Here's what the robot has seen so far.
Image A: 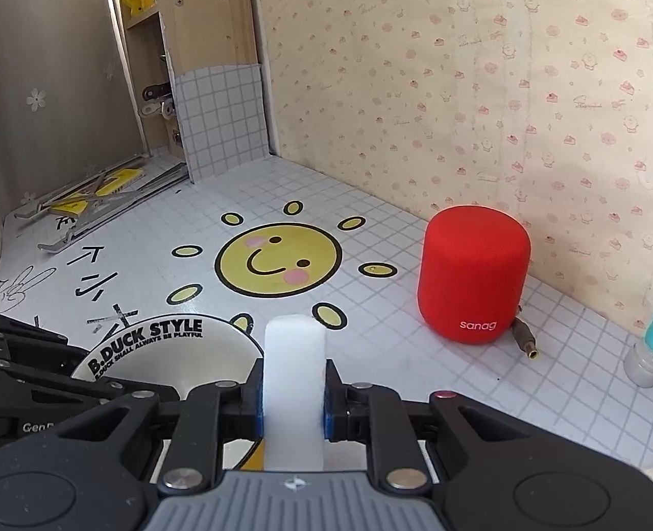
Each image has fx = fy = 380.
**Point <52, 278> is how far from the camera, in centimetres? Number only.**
34.9

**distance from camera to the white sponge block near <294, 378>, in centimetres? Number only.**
10.3

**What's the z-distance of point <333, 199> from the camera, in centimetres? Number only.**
45.5

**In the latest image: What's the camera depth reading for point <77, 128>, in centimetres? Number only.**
52.3

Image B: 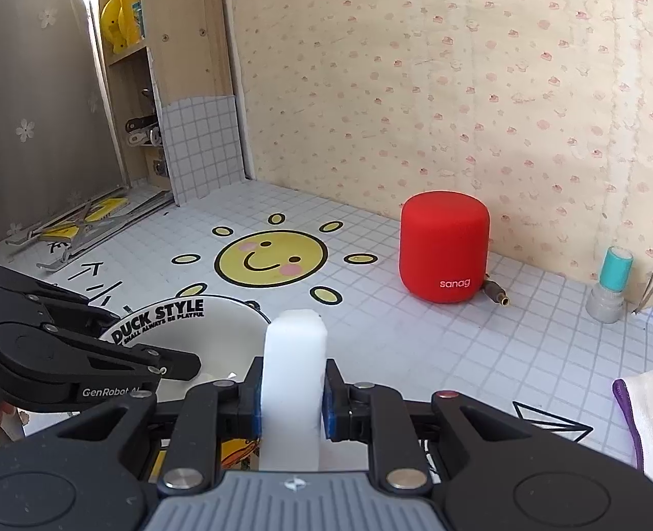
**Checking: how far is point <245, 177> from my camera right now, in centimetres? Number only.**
63.4

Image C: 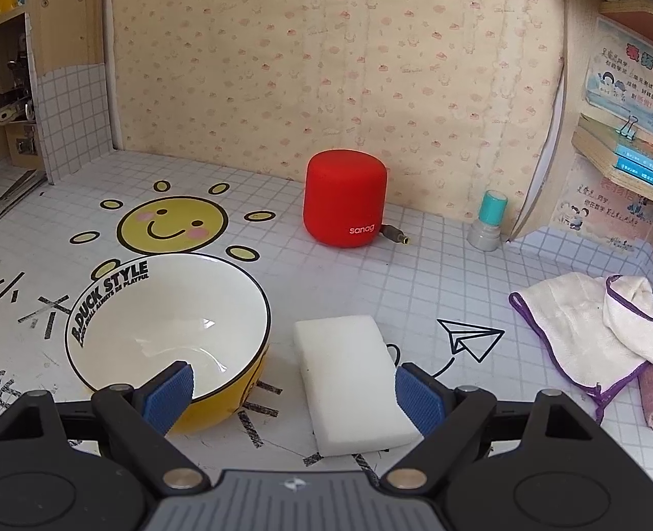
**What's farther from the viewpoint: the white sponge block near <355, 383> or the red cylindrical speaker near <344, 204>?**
red cylindrical speaker

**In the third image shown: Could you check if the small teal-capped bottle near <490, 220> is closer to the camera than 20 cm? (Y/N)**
N

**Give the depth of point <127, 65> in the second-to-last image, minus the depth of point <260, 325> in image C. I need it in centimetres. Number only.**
37.4

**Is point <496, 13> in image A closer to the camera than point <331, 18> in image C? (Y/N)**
Y

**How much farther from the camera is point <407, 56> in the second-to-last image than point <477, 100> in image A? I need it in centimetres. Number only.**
6.1

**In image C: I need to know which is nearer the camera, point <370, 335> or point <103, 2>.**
point <370, 335>

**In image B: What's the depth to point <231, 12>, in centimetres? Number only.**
48.0

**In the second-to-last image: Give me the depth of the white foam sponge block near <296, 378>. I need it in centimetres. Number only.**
10.3

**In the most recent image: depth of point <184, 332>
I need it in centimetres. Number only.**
23.7

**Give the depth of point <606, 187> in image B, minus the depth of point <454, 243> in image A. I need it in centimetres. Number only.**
4.2

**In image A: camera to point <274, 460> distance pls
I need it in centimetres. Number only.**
9.8

